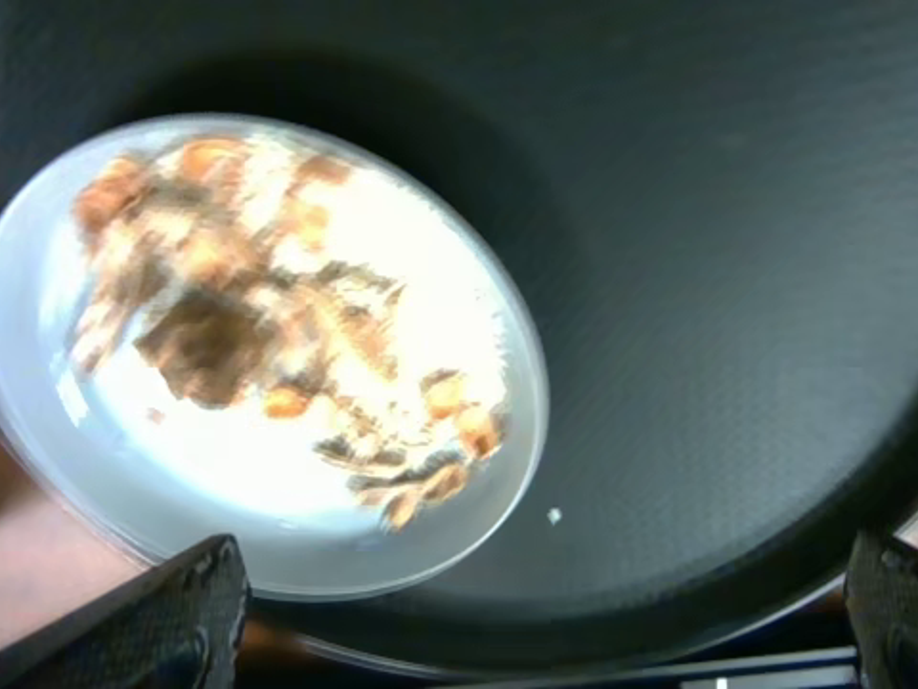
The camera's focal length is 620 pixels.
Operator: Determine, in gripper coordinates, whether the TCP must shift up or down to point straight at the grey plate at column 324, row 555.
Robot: Down.
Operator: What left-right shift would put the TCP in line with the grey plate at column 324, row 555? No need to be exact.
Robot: 10 centimeters to the left.
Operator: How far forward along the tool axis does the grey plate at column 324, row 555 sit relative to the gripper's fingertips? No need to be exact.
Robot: 12 centimeters.
